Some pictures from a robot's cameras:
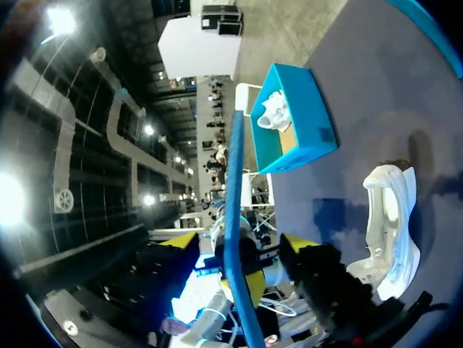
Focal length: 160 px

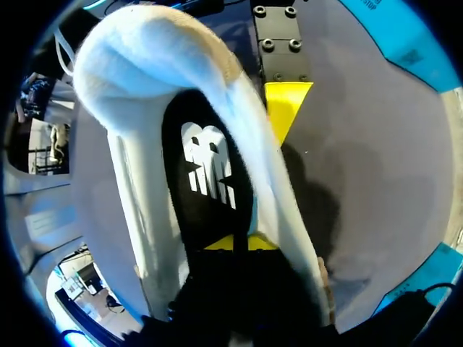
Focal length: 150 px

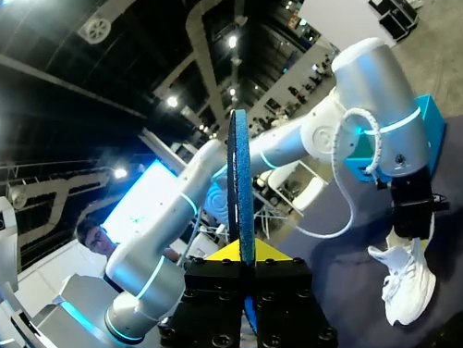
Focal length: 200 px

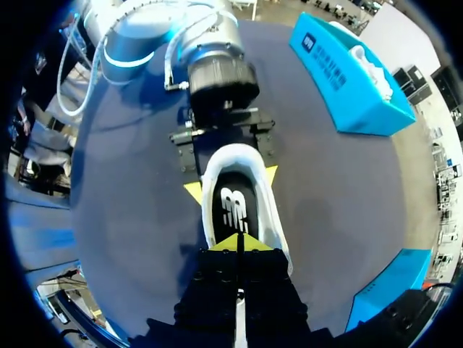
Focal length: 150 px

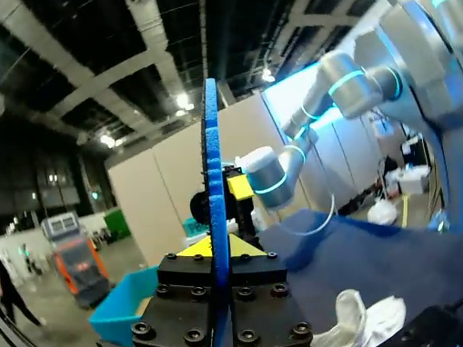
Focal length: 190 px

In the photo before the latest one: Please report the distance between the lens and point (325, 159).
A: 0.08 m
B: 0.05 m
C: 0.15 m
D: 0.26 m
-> D
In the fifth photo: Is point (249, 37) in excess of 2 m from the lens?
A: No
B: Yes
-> B
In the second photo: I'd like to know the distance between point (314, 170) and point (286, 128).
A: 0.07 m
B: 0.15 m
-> A
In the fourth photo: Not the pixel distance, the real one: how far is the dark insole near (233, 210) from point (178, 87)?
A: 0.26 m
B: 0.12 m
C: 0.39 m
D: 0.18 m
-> D
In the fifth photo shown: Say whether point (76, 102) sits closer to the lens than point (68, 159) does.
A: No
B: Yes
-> B
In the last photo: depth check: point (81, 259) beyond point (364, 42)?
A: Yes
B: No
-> A
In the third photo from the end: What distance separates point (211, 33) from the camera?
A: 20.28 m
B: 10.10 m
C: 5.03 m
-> C
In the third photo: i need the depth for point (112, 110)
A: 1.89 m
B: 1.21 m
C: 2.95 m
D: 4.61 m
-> D
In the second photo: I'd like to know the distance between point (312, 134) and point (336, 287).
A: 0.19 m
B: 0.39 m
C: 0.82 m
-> A
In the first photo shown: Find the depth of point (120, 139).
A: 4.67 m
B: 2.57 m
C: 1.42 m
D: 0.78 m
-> A
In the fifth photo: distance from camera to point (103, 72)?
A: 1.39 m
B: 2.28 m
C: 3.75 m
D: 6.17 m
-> C
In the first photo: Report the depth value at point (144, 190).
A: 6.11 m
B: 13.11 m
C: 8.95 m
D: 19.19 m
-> A
